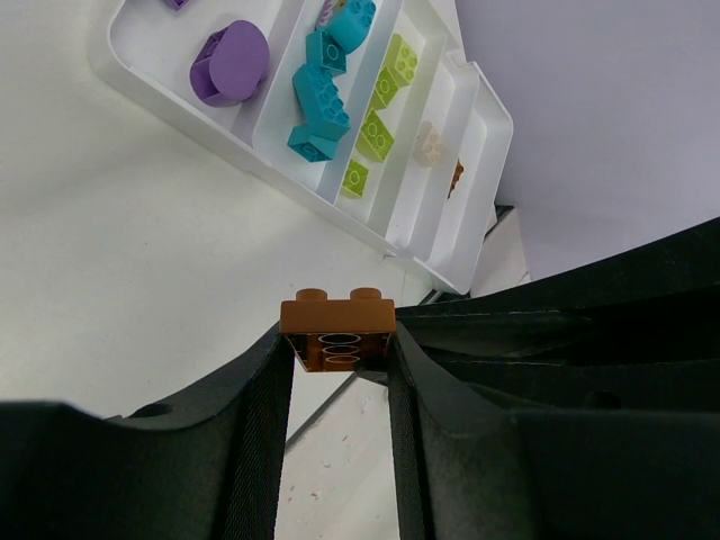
Operator: Estimate the camera's range to the table located at 135,258. Round it.
Robot: ~12 inches
Operator: Which is closest to the camera between point 496,329 and point 88,325?
Robot: Point 496,329
Operator: depth from camera for point 692,28
Round it.
Robot: ~19 inches
